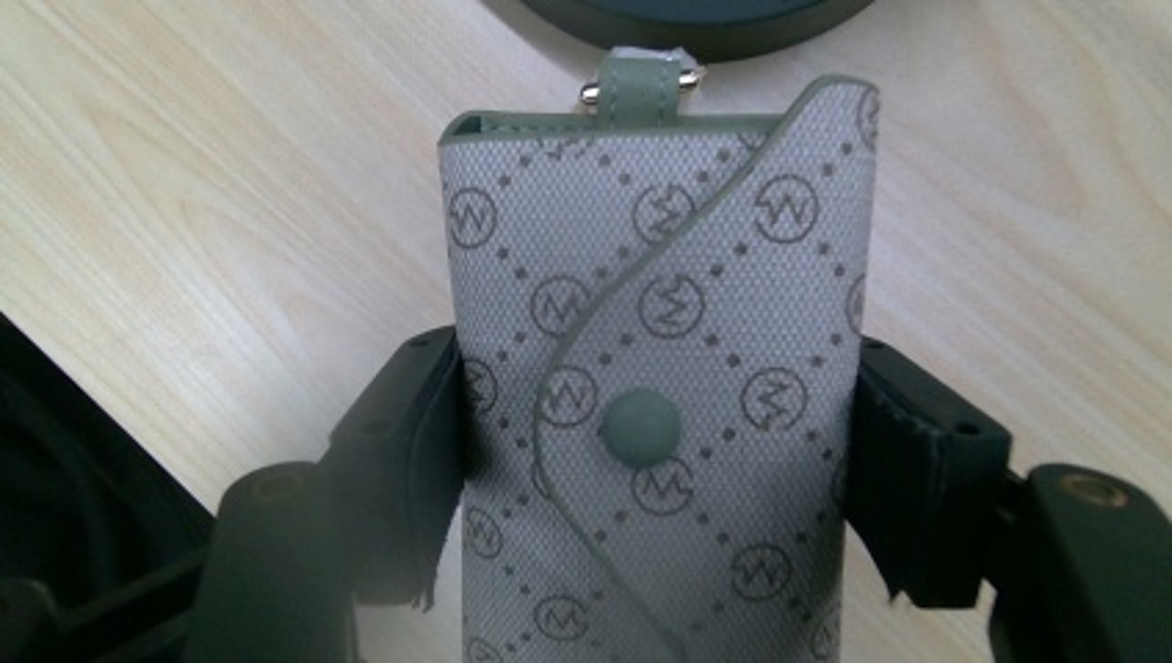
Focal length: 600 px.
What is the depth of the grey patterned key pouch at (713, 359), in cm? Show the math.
Actual size ≈ 5.2 cm
Edge pixels: (465, 359), (858, 359)
Size in pixels = 858 − 465 = 393 px
Depth = focal length × actual size / size in pixels = 600 × 5.2 / 393 = 7.9 cm
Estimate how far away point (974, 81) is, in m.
0.154
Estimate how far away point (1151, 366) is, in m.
0.158
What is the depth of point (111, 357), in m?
0.191
